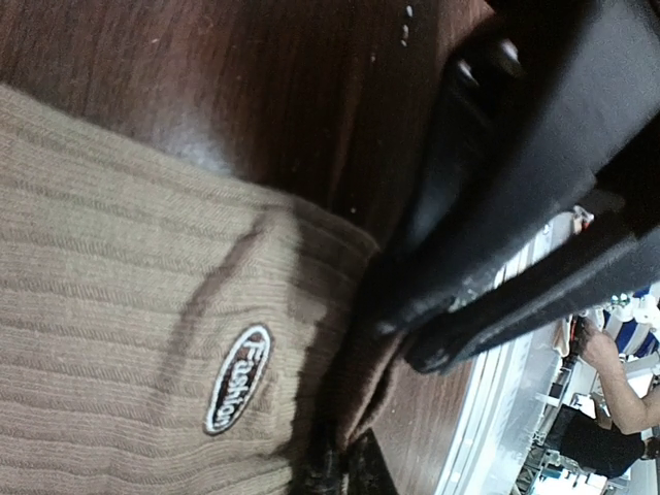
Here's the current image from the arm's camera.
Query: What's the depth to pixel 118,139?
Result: around 4 centimeters
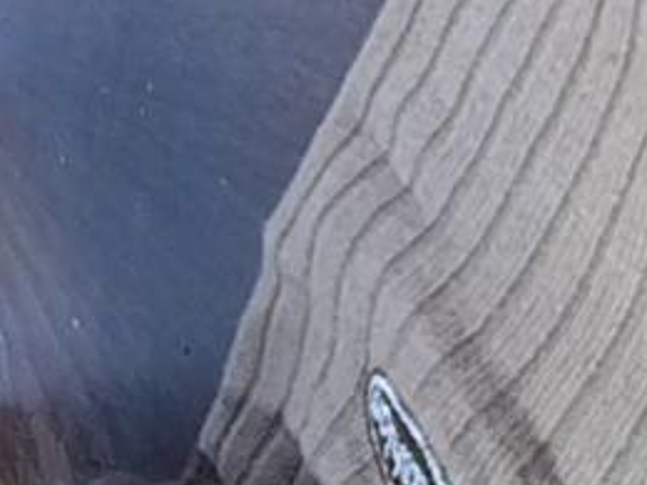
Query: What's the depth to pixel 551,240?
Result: around 8 centimeters
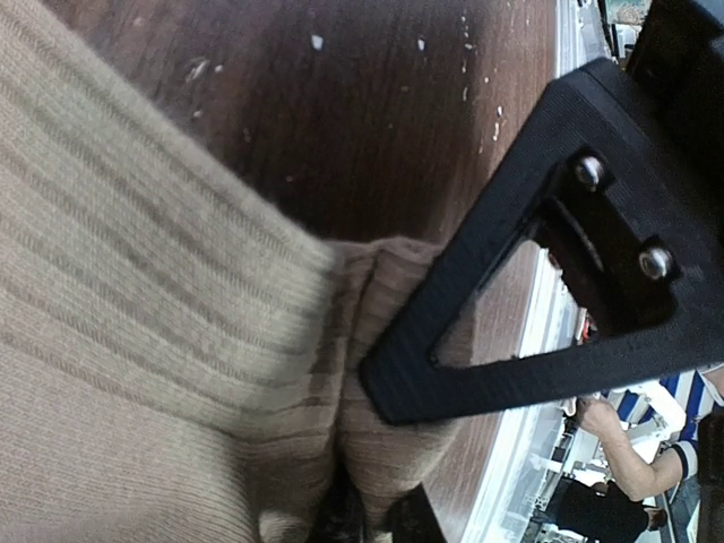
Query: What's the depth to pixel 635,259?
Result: around 6 centimeters
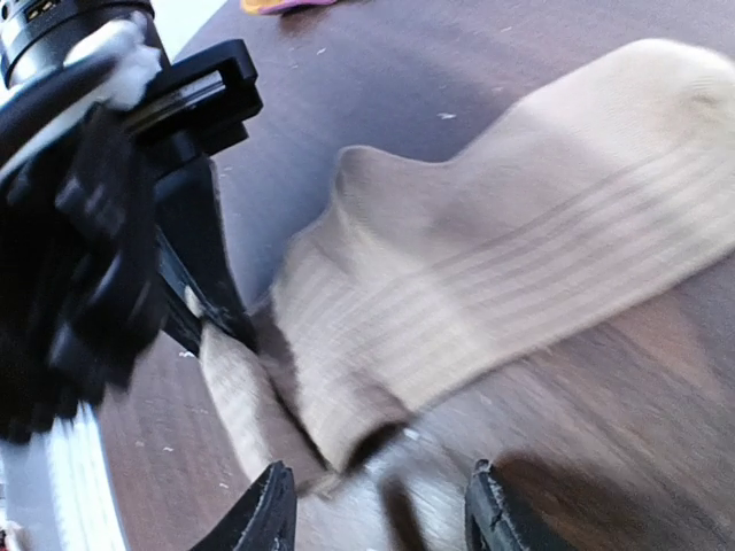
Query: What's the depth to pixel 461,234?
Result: around 12 centimeters
